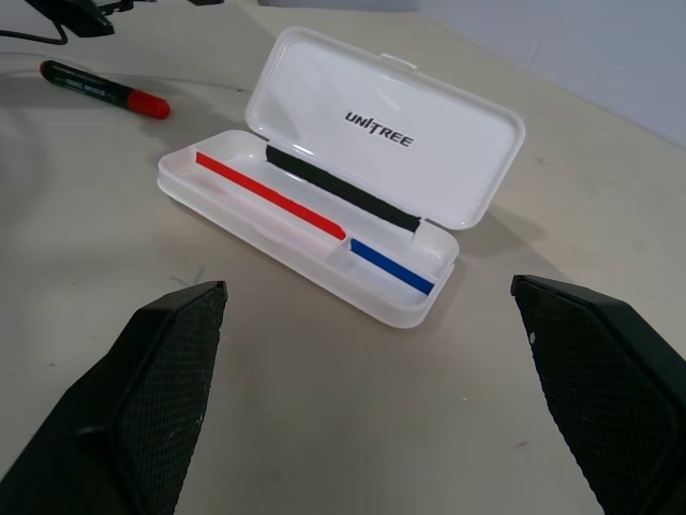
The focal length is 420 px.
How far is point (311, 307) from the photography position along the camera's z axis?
0.746 feet

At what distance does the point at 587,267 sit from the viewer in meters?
0.304

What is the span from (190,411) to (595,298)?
76mm

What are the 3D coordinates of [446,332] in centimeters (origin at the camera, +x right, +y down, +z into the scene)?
(6.0, 4.1, 23.1)

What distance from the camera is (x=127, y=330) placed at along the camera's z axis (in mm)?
70

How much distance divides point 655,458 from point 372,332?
0.166 meters

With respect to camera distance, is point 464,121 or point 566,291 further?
point 464,121

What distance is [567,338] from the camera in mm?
78

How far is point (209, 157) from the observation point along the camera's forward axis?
11.36 inches

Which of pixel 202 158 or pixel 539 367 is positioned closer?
pixel 539 367

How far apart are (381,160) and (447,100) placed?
0.052 meters

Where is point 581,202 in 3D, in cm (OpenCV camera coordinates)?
(22.2, -5.0, 38.1)

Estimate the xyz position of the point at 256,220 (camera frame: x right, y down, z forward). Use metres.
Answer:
(-0.051, -0.023, 0.268)

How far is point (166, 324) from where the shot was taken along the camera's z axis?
2.77 inches

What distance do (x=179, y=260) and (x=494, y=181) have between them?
183mm

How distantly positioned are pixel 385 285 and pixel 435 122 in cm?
10.0

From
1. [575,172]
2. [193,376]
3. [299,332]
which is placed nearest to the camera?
[193,376]

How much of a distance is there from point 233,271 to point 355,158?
0.351 ft

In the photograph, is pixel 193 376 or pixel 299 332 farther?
pixel 299 332

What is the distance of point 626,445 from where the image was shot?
0.206ft

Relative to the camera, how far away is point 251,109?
0.305 meters

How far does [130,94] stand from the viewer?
33.9 centimetres

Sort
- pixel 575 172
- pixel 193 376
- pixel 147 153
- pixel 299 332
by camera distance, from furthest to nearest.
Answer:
pixel 575 172 → pixel 147 153 → pixel 299 332 → pixel 193 376
